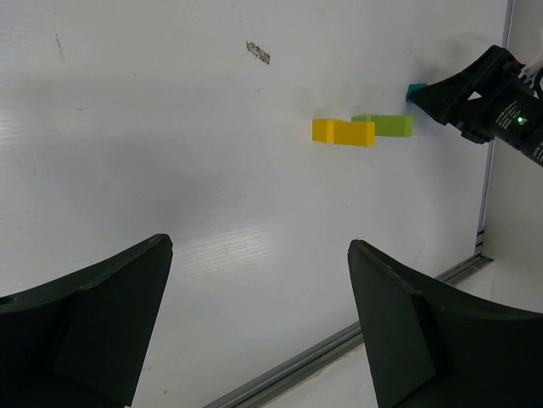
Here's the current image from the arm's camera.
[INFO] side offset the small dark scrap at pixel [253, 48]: Left: 14 mm.
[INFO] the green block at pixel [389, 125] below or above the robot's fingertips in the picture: Above.
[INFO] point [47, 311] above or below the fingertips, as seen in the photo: Below.
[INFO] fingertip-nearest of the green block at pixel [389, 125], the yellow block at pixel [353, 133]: The yellow block.
